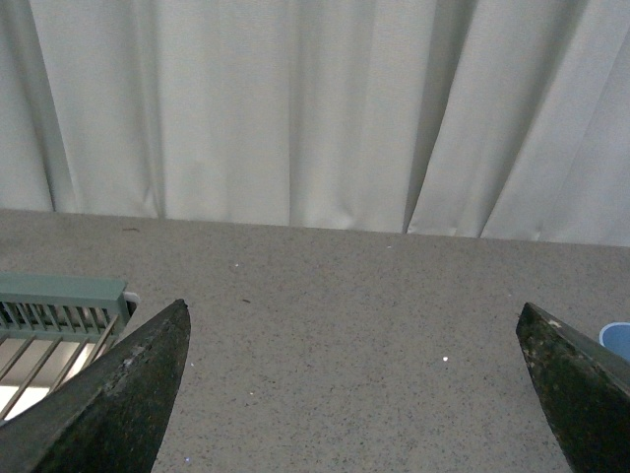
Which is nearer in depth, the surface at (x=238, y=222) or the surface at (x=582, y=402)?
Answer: The surface at (x=582, y=402).
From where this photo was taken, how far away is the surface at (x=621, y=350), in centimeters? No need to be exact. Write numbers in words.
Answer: Thirty-five centimetres.
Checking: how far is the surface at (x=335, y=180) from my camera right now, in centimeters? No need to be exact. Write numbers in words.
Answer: Sixty-one centimetres.
